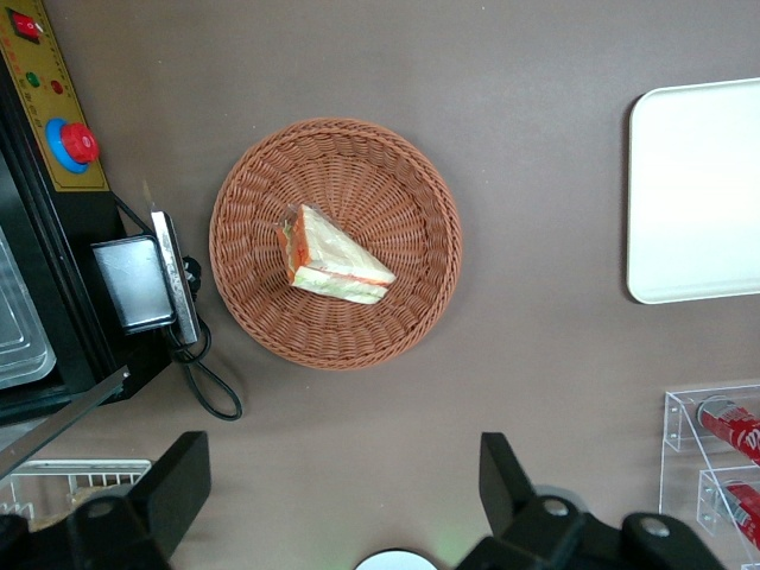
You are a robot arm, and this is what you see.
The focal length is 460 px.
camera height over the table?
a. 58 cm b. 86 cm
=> a
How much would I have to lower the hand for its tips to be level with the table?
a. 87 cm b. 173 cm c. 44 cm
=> c
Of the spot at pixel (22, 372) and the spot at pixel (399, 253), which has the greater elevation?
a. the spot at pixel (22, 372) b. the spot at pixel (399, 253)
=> a
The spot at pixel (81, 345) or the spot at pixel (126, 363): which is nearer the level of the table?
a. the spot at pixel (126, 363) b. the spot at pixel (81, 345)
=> a
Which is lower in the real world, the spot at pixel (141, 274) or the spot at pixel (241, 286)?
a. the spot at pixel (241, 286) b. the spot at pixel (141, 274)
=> a
